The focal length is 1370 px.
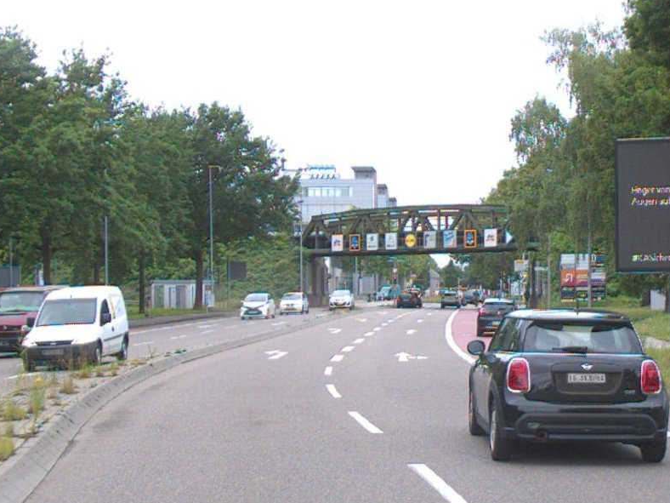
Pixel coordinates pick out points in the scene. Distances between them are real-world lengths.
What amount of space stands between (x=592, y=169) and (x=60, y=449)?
1996 inches

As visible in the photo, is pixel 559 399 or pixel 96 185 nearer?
pixel 559 399

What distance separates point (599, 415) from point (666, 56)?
16.3m

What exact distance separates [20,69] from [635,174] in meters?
46.1

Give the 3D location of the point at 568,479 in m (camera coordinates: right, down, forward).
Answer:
(2.01, 1.87, 11.66)

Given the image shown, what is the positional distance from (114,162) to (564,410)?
60995 millimetres

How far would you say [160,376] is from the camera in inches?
1064

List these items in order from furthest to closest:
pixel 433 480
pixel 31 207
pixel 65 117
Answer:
1. pixel 65 117
2. pixel 31 207
3. pixel 433 480

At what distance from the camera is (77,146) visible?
212 ft

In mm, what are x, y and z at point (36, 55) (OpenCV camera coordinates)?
(-14525, -9132, 69409)

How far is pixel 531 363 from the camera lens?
12.3 m

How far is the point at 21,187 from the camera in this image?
63980 millimetres

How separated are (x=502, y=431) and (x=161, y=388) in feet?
38.5

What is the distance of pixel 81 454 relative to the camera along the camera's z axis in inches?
538

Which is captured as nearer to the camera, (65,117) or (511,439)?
(511,439)

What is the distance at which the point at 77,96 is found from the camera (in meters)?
76.6

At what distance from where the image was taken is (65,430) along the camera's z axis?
15115 millimetres

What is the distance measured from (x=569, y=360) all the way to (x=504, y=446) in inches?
39.4

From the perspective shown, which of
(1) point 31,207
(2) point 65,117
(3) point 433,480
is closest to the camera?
(3) point 433,480

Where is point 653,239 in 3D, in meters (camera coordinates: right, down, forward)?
(6.73, -0.24, 28.64)

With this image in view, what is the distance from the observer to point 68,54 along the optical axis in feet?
254

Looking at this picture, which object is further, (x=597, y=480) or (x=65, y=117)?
(x=65, y=117)

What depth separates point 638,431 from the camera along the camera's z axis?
39.5 feet
